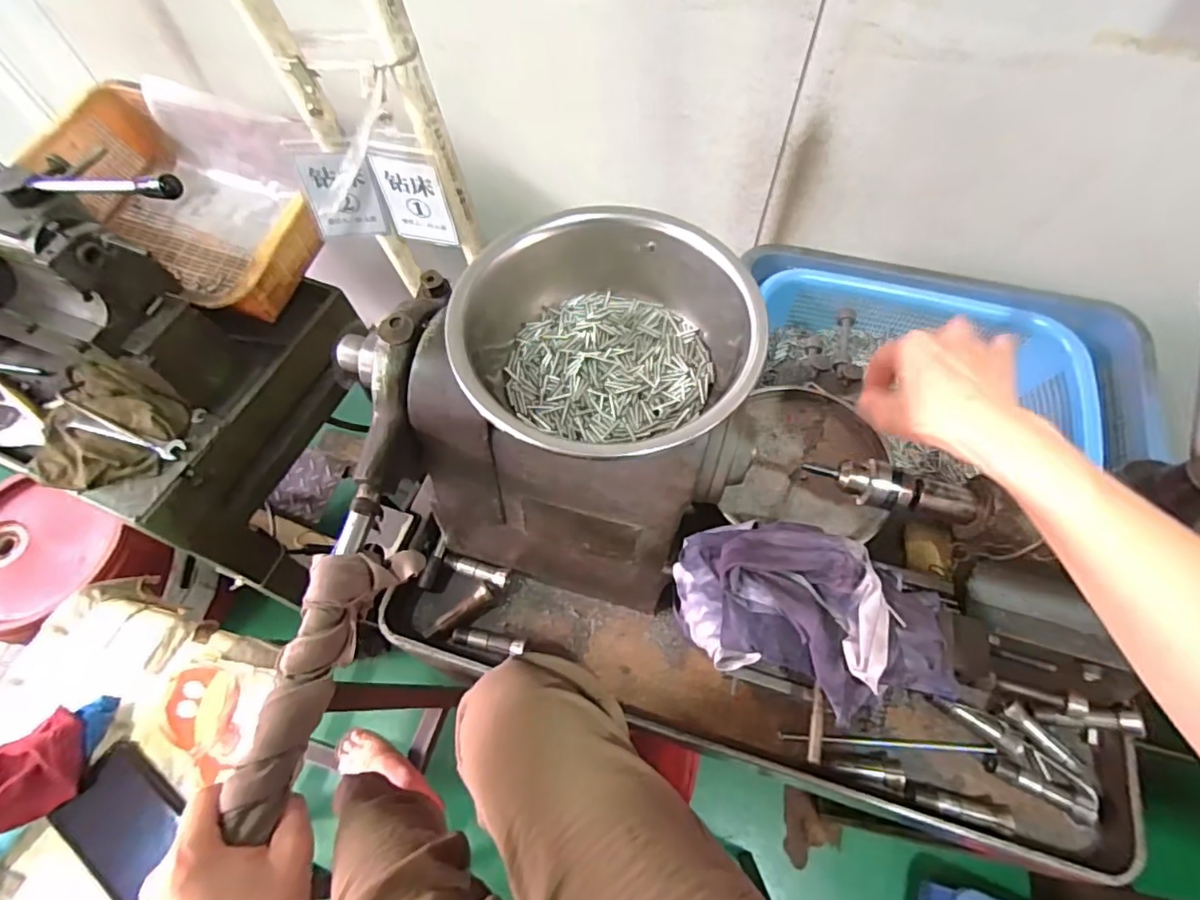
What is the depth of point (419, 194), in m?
0.517
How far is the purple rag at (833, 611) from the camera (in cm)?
36.7
